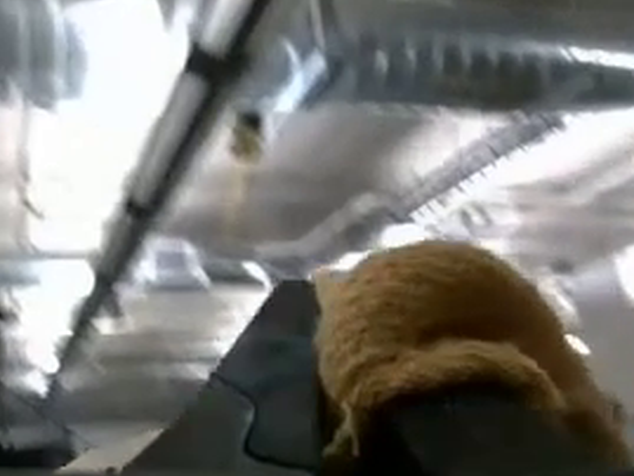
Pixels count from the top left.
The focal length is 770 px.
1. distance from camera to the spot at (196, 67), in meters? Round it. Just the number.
2.05
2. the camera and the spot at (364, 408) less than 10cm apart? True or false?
True
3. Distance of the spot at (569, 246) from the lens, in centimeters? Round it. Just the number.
506
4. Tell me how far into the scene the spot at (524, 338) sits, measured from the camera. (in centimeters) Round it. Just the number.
9
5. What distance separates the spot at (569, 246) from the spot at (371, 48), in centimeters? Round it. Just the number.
267
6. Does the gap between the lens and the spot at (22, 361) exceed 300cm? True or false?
True
